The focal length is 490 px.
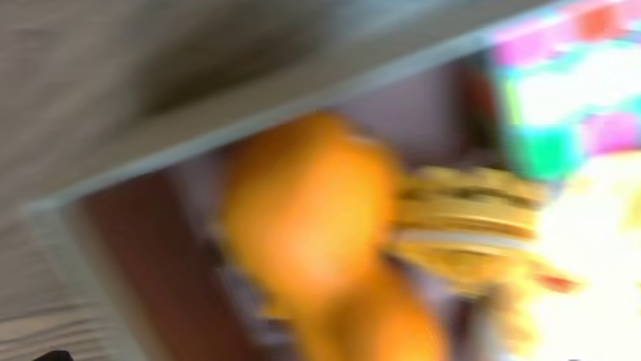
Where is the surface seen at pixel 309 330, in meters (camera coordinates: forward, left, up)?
(0.173, 0.004, -0.054)

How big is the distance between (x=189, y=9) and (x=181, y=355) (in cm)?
13.0

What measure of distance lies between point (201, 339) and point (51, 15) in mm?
141

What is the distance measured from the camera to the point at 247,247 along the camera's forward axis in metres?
0.163

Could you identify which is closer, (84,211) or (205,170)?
(84,211)

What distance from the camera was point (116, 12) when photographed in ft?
0.638

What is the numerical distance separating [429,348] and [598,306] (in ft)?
0.197

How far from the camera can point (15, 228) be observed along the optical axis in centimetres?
22.7

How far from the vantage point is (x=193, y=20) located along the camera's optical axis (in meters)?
0.195

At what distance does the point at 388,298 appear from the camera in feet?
0.567

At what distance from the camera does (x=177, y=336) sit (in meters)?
0.165

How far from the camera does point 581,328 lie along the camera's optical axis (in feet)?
0.533

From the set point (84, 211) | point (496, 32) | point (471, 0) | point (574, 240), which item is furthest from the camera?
point (471, 0)

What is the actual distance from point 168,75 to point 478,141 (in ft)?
0.434

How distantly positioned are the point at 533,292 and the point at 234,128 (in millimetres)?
119

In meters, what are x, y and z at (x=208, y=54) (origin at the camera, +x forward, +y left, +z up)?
(0.199, 0.045, 0.051)

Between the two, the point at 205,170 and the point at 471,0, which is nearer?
the point at 471,0

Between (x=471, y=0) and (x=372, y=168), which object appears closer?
(x=372, y=168)

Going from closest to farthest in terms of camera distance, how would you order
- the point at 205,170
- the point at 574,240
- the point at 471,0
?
the point at 574,240, the point at 471,0, the point at 205,170

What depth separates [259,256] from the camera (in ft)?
0.535

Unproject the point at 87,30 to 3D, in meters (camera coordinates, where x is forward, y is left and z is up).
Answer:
(0.197, 0.094, 0.060)

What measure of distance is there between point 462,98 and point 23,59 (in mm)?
181

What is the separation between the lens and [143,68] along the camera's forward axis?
201mm
